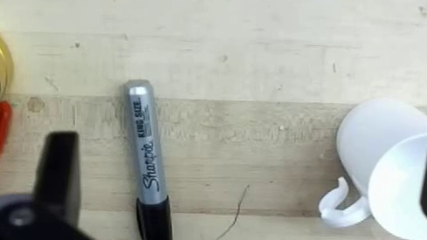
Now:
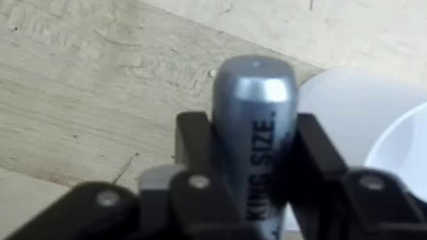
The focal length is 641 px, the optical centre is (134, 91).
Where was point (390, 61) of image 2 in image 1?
[403, 86]
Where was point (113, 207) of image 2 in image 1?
on the gripper
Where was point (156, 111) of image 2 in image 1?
[251, 158]
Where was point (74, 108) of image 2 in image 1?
[201, 169]
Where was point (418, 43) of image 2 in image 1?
[420, 69]
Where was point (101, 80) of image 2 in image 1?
[212, 150]
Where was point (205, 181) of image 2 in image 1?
on the gripper
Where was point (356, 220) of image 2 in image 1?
on the gripper
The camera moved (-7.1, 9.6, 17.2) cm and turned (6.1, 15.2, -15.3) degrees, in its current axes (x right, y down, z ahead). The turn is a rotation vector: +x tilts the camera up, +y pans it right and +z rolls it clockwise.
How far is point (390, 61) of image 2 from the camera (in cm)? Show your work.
Same point in image 1: (403, 86)
Lens distortion: small
Corrected for the turn = (403, 86) rotated by (-6.1, -15.2, 15.3) degrees = (206, 197)
Parallax in x = 206 - 390 = -184 px
Pixels from centre = 206 - 134 = 72 px
Depth = (focal length × move right - pixels from centre × move ahead) / parallax = (641 × (-7.1) - 72 × 17.2) / (-184) = (-4551.1 - 1238.4) / (-184) = -5789.5 / (-184) = 31.5 cm
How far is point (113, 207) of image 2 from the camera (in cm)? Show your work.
Same point in image 1: it moves with the camera, so can't triangulate
Depth by eye ≈ 11.7 cm
